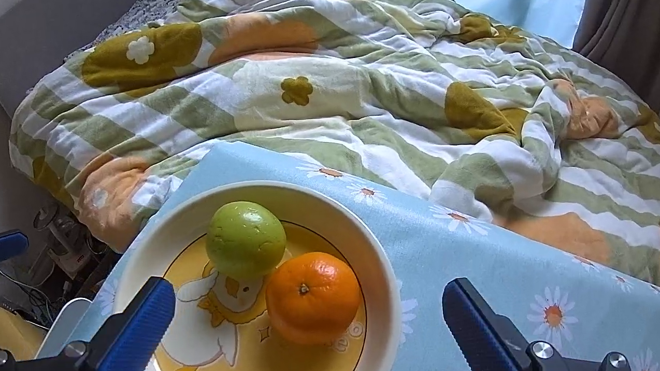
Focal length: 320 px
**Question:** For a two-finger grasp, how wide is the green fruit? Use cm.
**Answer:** 5.3 centimeters.

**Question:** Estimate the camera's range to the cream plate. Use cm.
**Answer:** 18.5 centimeters.

